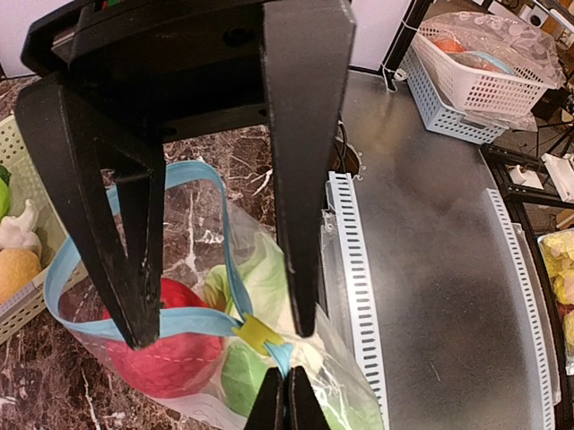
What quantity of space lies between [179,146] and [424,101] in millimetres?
519

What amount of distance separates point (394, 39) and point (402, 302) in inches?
22.41

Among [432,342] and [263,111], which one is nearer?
[263,111]

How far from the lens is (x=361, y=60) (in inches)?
25.91

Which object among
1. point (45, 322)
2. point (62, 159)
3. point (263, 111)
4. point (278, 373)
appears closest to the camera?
point (62, 159)

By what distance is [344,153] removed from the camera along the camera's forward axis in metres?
0.51

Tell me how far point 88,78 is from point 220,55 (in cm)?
3.7

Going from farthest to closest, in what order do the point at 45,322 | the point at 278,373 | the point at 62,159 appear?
the point at 45,322
the point at 278,373
the point at 62,159

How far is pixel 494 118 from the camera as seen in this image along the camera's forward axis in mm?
519

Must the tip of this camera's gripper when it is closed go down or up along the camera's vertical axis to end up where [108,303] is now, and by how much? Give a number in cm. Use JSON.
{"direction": "up", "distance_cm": 3.1}

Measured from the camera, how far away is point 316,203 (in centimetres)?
6.4

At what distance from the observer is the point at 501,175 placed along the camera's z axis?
0.59m

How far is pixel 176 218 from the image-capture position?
39.9 centimetres

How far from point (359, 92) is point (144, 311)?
64.7 centimetres

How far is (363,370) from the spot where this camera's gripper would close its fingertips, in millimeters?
301

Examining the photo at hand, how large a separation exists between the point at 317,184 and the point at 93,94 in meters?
0.07

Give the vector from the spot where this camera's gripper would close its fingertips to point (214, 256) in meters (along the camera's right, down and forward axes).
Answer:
(-0.084, -0.003, 0.291)

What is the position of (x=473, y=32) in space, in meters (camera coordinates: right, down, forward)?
(0.384, -0.364, 0.449)

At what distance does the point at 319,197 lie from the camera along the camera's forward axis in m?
0.06

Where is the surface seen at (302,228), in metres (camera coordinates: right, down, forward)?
(0.005, 0.003, 0.065)

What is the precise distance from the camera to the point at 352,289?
0.39 meters

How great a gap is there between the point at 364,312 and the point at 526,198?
1.728 feet

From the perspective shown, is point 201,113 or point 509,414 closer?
point 201,113

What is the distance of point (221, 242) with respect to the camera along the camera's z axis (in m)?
0.39

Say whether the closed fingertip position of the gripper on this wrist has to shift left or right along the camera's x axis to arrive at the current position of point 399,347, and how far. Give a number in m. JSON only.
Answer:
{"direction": "right", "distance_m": 0.157}

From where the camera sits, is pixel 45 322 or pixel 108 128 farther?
pixel 45 322

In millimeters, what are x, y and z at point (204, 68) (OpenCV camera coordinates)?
(-23, -46, 87)
